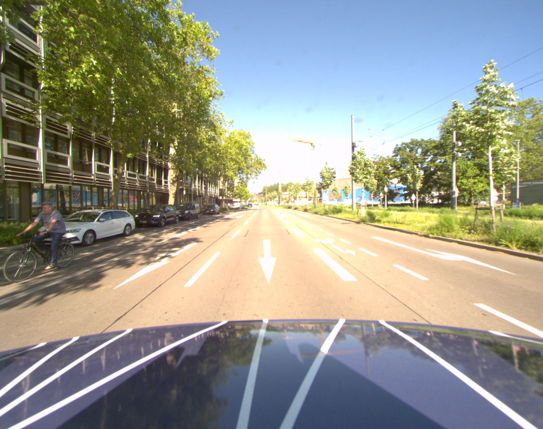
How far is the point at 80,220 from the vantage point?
34.9 ft

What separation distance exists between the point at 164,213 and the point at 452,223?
1667 centimetres

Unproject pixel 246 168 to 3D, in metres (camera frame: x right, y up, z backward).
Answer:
(-4.98, 9.07, -44.12)

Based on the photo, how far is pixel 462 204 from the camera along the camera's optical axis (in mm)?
45810

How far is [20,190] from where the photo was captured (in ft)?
50.4

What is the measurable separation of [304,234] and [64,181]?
19.5 metres

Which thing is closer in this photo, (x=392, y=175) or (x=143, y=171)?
(x=143, y=171)

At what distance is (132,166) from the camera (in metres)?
29.5

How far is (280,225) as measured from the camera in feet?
52.2

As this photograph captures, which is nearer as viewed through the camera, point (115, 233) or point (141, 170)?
point (115, 233)

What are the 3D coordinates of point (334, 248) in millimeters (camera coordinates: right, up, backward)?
(2186, -1165, -8045)

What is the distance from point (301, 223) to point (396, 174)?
1802 inches

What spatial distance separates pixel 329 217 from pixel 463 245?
1419 cm

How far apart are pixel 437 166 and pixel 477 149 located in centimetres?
4184

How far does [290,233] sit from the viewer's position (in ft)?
39.6

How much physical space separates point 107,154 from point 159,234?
17304 millimetres

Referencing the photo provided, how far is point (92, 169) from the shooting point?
2167cm

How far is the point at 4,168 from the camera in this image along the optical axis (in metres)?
13.3

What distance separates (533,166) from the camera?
42116 millimetres

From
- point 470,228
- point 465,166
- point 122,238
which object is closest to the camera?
point 470,228

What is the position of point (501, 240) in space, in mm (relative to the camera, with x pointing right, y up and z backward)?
(6604, -739, -6744)

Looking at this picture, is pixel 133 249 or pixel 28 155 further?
pixel 28 155

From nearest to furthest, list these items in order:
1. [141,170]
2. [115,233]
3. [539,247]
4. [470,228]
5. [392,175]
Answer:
[539,247], [470,228], [115,233], [141,170], [392,175]
